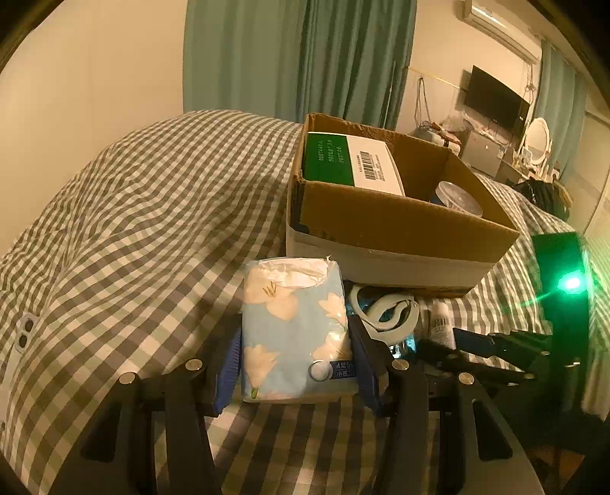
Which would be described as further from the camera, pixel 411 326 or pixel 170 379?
pixel 411 326

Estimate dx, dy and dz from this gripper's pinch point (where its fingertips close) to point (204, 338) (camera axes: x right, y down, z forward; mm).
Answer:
(-57, 14, 3)

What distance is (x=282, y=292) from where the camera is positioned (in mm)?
108

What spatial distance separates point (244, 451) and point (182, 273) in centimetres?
14.0

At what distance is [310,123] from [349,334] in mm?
254

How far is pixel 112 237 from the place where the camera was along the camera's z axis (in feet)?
0.573

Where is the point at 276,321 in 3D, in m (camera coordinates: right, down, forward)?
(-0.009, 0.027, 0.100)

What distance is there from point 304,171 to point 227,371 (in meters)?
0.141

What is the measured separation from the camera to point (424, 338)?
0.586 feet

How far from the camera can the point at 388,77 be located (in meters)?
1.483

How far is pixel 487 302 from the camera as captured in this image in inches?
8.29

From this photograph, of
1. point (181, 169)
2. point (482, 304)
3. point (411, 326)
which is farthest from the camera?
point (181, 169)

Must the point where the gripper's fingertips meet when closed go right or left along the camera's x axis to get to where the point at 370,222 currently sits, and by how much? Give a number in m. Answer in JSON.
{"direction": "right", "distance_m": 0.048}

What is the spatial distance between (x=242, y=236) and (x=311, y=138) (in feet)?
0.395

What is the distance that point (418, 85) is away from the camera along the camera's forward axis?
4.539 ft

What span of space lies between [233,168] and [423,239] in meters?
0.300

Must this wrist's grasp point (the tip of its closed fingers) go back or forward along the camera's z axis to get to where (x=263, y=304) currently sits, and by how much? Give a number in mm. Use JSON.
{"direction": "back", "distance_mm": 25}

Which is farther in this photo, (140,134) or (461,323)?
(140,134)

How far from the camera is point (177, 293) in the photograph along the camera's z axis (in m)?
0.150

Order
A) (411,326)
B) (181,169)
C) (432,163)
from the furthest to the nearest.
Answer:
(181,169) → (432,163) → (411,326)

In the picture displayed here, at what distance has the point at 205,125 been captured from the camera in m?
0.376

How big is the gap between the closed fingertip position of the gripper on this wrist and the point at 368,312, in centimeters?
8.5

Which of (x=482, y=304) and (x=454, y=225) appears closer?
(x=454, y=225)

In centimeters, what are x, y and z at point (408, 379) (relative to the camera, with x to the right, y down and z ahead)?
(3.7, 3.9, 6.4)

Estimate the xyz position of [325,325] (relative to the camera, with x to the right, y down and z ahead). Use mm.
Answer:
(13, 29, 100)

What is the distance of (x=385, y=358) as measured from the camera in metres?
0.077

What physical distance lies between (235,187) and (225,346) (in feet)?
0.883
